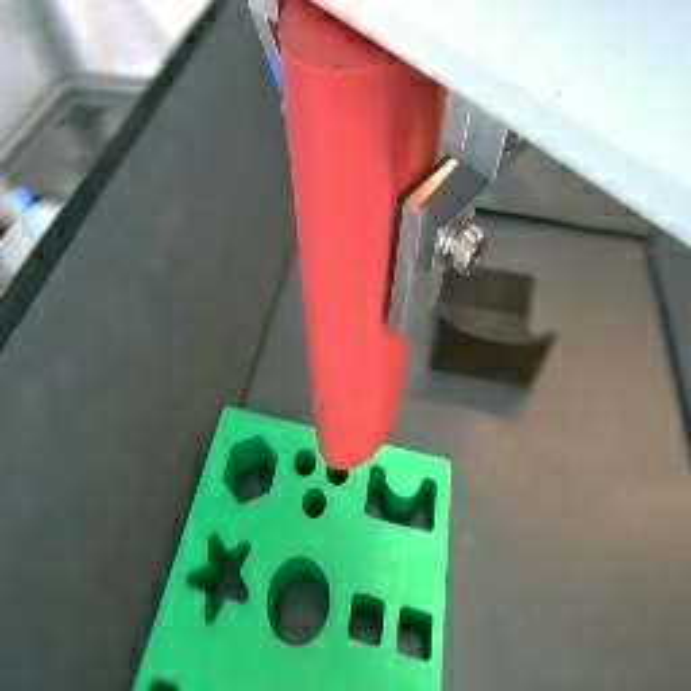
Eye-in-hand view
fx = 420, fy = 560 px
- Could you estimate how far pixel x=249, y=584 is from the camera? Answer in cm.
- Maybe 35.4 cm.
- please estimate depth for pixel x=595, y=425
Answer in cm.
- Somewhere near 46.8 cm.
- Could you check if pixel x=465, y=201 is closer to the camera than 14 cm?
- Yep.
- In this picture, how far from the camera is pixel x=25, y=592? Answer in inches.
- 12.1 in.
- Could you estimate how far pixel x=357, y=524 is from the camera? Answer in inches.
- Somewhere near 14.7 in.
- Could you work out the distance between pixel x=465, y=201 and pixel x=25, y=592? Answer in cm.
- It's about 36.8 cm.
